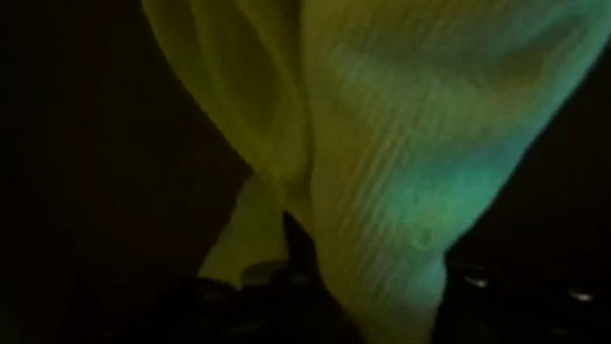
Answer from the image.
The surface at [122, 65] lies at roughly 37 cm from the camera.
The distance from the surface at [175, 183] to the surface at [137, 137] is 4 cm.
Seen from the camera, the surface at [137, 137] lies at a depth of 40 cm.
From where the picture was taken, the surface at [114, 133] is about 40 cm away.
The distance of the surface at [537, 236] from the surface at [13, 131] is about 36 cm.
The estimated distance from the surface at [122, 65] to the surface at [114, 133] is 5 cm.
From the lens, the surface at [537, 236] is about 42 cm away.
